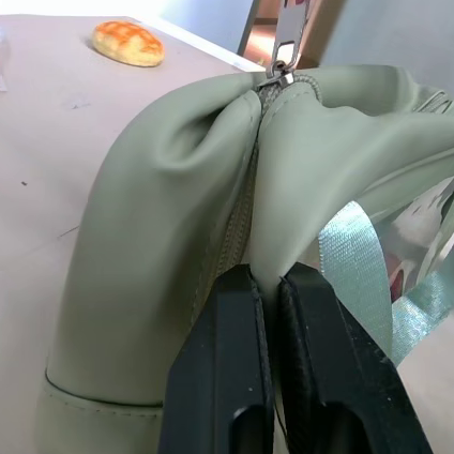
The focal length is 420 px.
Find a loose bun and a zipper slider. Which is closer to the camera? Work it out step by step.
Loose bun: pixel (130, 43), depth ≈ 55.8 cm
Zipper slider: pixel (281, 73), depth ≈ 11.7 cm
Compare the depths: 11.7 < 55.8
Answer: zipper slider
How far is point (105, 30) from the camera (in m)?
0.56
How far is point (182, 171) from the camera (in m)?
0.10
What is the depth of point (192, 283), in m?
0.11
